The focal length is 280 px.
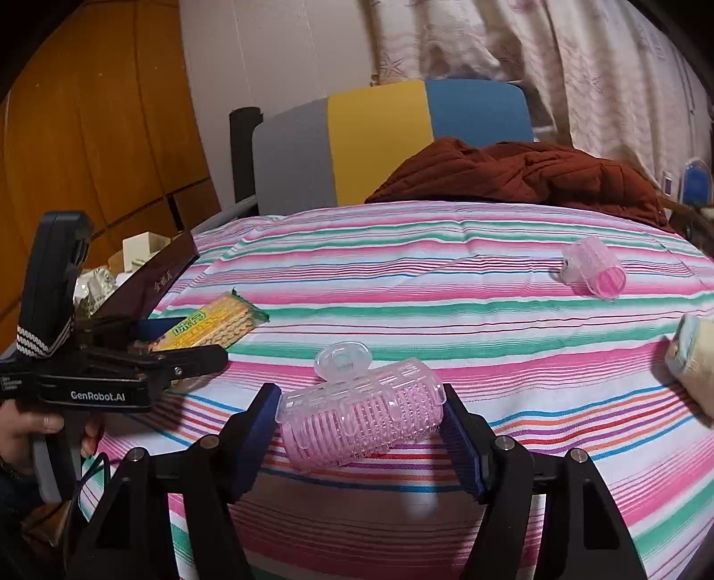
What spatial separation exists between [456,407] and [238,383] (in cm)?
12.7

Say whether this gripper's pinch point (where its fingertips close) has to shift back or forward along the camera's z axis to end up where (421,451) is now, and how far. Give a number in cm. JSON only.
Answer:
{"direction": "back", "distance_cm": 2.4}

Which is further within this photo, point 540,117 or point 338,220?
point 540,117

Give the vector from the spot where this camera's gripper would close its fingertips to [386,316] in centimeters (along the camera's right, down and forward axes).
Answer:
(2.0, -3.4, 6.2)

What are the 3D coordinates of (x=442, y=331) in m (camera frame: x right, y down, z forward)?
(0.055, 0.011, 0.169)

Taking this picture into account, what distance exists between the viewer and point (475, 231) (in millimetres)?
289

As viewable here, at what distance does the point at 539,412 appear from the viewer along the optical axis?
0.104m

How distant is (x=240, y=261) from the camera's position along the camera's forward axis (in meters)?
0.322

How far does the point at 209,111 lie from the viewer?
1064 mm

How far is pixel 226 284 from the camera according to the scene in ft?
0.910

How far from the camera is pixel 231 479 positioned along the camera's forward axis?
6.0 centimetres

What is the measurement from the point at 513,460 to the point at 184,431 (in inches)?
6.36

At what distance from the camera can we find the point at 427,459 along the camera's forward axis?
101 millimetres

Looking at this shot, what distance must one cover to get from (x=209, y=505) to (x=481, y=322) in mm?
174

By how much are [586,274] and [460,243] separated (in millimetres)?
139

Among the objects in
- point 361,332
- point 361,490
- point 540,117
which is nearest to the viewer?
point 361,490

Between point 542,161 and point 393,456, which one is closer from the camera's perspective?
point 393,456

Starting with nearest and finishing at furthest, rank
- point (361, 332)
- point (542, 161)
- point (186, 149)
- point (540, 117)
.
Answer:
point (361, 332) < point (542, 161) < point (540, 117) < point (186, 149)

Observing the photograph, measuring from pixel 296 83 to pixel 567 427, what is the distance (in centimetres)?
146.3

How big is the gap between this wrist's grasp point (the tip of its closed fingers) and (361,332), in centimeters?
5.7

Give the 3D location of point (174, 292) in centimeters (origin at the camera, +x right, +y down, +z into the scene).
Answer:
(-23.8, -2.7, 30.3)

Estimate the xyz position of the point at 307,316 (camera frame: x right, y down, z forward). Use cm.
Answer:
(-3.6, 0.3, 20.6)

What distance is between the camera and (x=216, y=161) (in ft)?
4.134

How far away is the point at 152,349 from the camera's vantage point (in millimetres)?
169

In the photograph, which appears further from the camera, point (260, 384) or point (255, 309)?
point (255, 309)

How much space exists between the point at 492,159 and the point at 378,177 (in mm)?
528

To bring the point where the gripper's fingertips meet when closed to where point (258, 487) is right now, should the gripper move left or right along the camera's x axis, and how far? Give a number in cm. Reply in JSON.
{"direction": "left", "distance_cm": 4.5}
